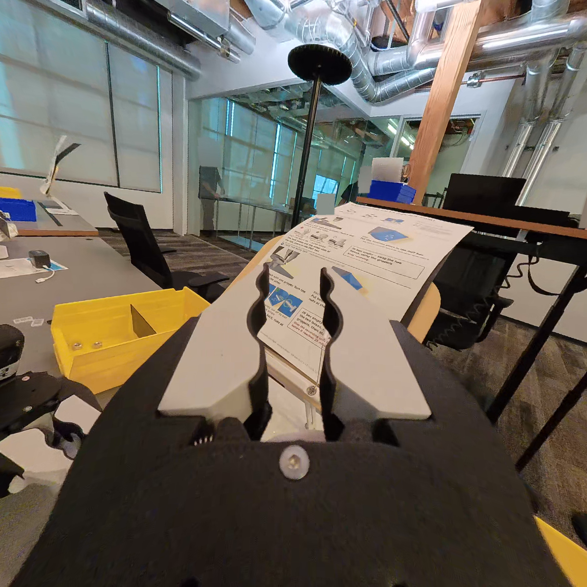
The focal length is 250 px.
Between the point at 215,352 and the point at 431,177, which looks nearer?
the point at 215,352

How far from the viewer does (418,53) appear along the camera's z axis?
226.1 centimetres

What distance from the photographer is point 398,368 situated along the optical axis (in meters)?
0.075

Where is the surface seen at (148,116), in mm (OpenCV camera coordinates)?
(-2566, -3141, 4366)

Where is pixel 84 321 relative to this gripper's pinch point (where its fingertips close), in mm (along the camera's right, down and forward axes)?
(-476, 78, 407)

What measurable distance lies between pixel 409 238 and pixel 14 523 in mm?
648

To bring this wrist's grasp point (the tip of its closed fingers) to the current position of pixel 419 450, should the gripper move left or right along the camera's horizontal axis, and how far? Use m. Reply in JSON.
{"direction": "right", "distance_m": 0.028}

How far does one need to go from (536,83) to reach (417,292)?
3.431 m

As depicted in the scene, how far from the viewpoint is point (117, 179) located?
4.370 metres

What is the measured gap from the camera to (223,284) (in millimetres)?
3052

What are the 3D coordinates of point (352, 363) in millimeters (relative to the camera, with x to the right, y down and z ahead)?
(18, 22, 76)

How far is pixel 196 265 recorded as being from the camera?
11.503ft

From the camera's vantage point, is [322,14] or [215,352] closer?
[215,352]

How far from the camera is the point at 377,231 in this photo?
46.5 centimetres

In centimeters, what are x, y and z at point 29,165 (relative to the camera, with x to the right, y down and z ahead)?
(-382.3, -185.5, 357.0)

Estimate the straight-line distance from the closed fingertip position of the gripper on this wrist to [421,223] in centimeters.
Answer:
43.5

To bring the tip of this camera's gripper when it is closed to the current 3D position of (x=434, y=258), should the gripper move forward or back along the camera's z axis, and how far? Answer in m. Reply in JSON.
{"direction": "forward", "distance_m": 0.219}

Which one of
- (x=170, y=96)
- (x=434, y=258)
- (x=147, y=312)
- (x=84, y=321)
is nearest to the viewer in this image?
(x=434, y=258)

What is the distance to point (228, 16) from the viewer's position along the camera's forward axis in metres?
2.826

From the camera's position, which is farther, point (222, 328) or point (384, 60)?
point (384, 60)

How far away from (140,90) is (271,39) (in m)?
2.590

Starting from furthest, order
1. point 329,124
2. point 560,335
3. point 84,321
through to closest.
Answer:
point 329,124 → point 560,335 → point 84,321

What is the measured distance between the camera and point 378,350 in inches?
3.18

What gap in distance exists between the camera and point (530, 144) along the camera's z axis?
10.028 ft

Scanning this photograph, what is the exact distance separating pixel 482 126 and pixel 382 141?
55.32 inches

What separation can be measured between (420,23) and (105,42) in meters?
4.410

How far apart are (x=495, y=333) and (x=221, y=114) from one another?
19.369 feet
